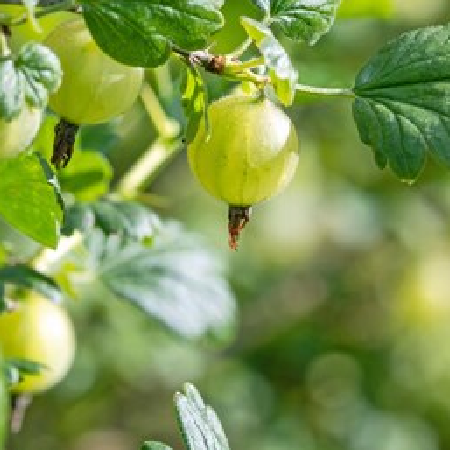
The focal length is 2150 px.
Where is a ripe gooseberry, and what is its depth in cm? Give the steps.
Pixel: (244, 154)
Opposite edges: (230, 246), (256, 93)
Span in the image = √((256 − 230)² + (246 − 93)²) = 155 px
Physical span ≈ 2.3 cm
Depth = focal length × physical span ÷ span in the image = 2150 × 2.3 ÷ 155 = 31.9 cm
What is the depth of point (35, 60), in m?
0.292
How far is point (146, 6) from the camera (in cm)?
30.2
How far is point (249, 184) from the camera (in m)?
0.316
